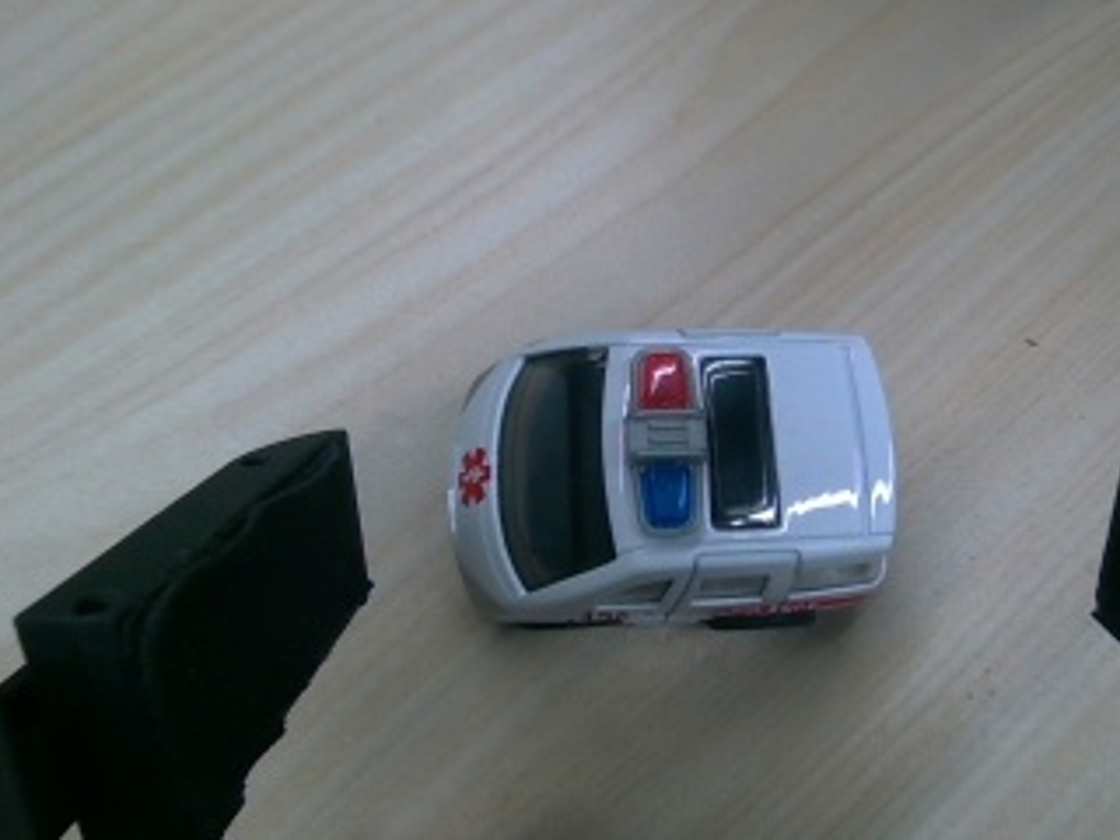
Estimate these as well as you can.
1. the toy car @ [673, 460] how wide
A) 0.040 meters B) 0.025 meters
A
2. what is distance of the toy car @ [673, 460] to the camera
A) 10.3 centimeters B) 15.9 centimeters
A
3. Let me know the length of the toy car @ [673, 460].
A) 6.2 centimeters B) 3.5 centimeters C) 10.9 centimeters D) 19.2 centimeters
A
